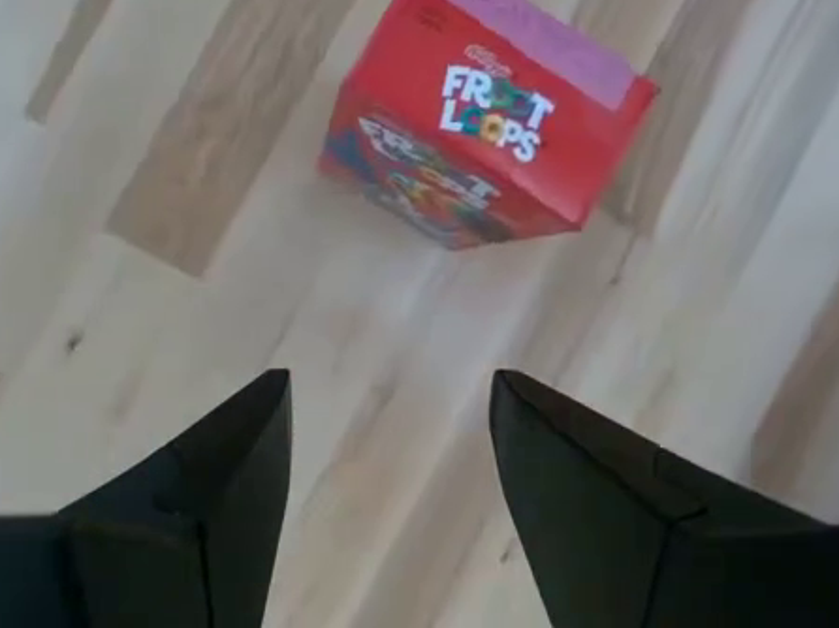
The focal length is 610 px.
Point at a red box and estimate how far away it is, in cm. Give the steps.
Pixel: (490, 111)
Opposite edges: (365, 47), (601, 191)
Size in the image = √((601 − 365)² + (191 − 47)²) = 276 px
True size ≈ 7.1 cm
Depth = focal length × true size ÷ size in the image = 610 × 7.1 ÷ 276 = 15.7 cm
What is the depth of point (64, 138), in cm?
25.8
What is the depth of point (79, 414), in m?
0.260
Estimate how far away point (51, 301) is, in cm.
25.9
